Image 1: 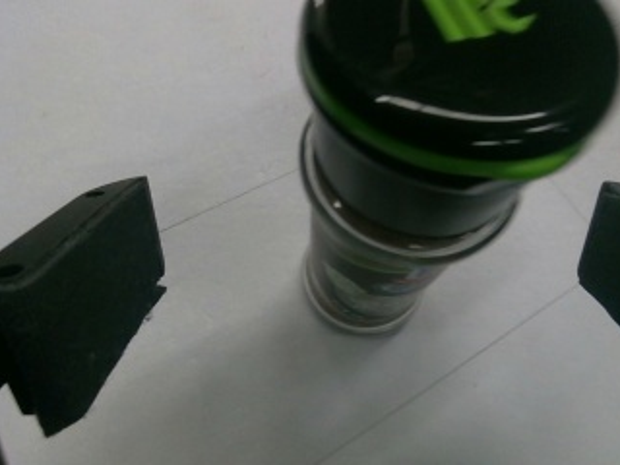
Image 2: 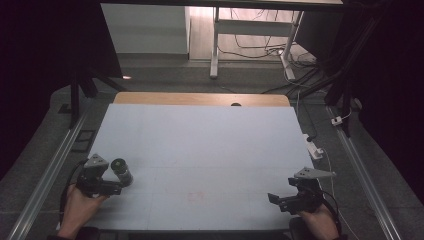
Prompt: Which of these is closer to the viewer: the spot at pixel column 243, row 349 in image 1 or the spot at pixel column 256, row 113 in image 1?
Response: the spot at pixel column 243, row 349 in image 1

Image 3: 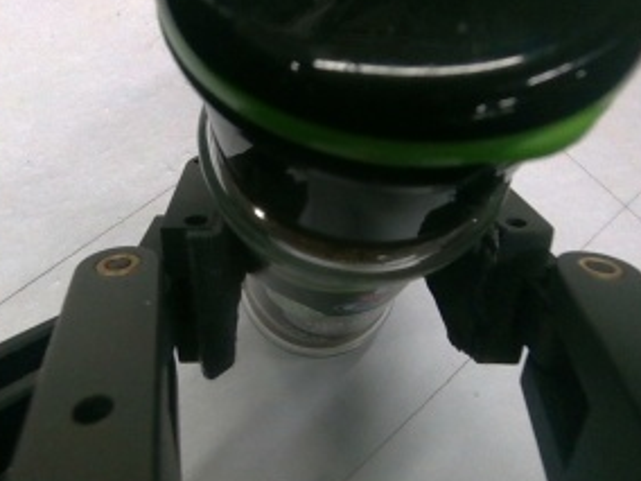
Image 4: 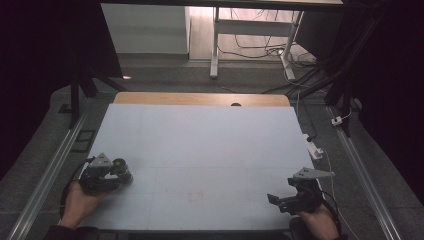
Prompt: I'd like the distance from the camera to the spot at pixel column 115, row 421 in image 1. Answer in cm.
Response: about 13.2 centimeters

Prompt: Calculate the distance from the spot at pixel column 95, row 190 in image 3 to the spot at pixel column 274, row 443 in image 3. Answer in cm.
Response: about 8.9 centimeters

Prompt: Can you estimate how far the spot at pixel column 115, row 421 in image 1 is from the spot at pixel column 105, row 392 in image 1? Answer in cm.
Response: about 0.9 centimeters

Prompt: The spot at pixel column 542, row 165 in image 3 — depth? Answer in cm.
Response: about 15.8 centimeters

